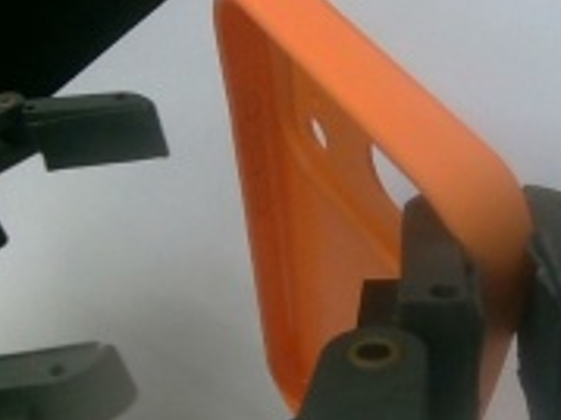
- Please tell me the depth of the orange phone case near [336, 233] as seen from the camera. (Unit: inches) Answer in JSON.
- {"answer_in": 6.4}
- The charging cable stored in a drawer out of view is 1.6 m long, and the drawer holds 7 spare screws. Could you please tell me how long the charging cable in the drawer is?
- The charging cable is 1.6 m long.
- Okay, the spot at [246, 283] versus the spot at [161, 230]: which one's closer to the camera? Answer in JSON.
- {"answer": "spot at [246, 283]"}
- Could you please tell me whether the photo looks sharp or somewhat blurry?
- The photo looks somewhat blurry, with soft edges and little fine detail.
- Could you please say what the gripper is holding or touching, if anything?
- The gripper on the right is holding an orange item that looks like a phone case by its edge.
- Give me the range from the camera to the spot at [443, 23]. (Unit: inches) Answer in JSON.
- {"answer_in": 14.9}
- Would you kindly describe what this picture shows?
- The picture shows an orange case with openings in it held between dark gripper fingers, with other dark gripper-like parts on the left and a plain pale grey background.
- How far away from the viewer does the spot at [333, 214] sit, in inches? Answer in JSON.
- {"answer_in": 6.3}
